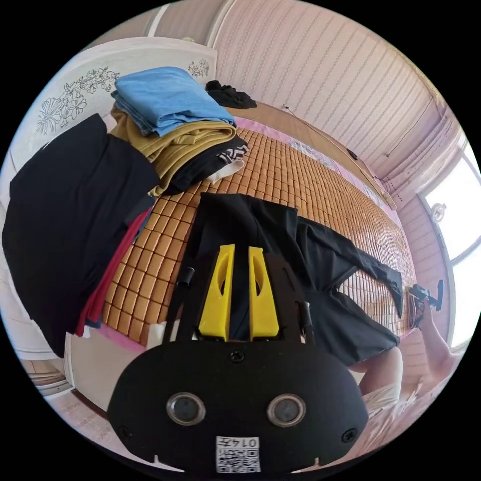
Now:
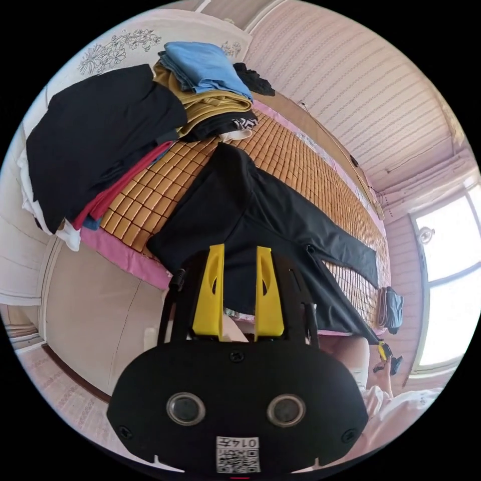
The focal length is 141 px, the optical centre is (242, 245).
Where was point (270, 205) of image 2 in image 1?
[285, 254]
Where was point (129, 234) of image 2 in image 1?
[133, 330]
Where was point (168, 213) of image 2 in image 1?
[167, 300]
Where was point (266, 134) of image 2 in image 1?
[260, 155]
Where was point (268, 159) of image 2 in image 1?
[270, 188]
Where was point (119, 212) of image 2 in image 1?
[116, 305]
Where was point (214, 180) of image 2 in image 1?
[212, 243]
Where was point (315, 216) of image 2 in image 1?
[335, 244]
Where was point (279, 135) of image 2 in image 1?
[273, 152]
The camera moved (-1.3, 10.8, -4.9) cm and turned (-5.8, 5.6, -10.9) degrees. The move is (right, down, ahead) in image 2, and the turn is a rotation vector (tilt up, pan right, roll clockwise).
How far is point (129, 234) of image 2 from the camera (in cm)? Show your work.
Same point in image 1: (133, 330)
Lens distortion: too large to triangulate
Estimated depth ≈ 21.4 cm
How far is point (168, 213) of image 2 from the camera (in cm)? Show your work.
Same point in image 1: (167, 300)
Lens distortion: too large to triangulate
Estimated depth ≈ 25.4 cm
